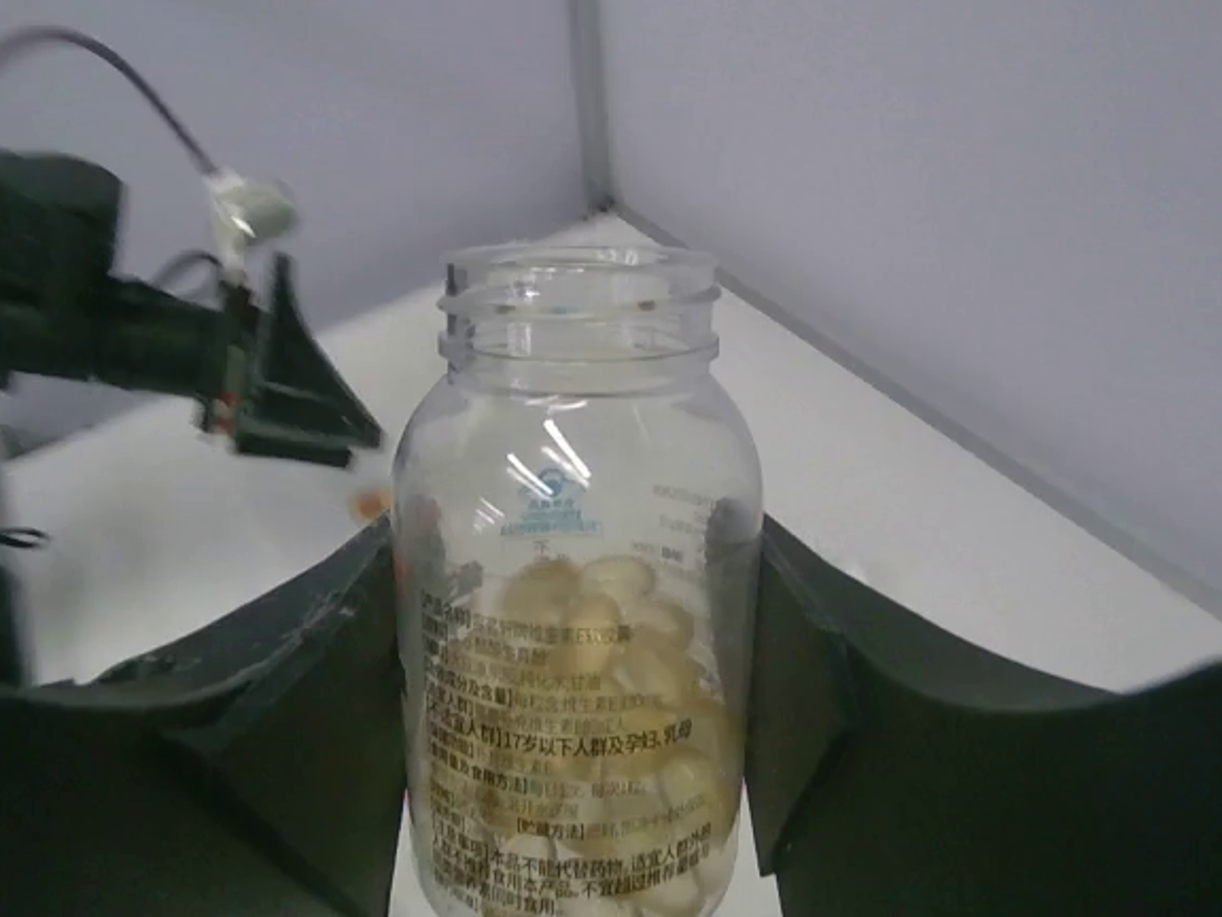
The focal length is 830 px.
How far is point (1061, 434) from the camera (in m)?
0.625
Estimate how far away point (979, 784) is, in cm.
5.3
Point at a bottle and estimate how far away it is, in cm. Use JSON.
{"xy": [575, 514], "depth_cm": 9.9}
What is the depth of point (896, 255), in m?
0.687
